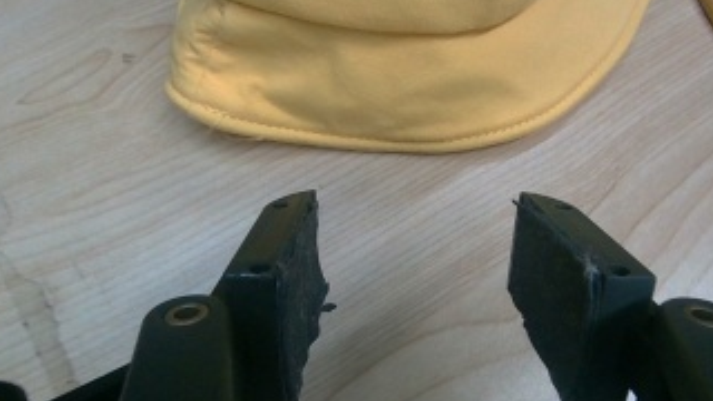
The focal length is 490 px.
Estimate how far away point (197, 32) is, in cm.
14.4
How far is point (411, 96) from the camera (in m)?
0.153
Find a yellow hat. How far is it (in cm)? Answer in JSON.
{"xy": [377, 50], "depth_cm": 14.2}
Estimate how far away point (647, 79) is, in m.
0.181
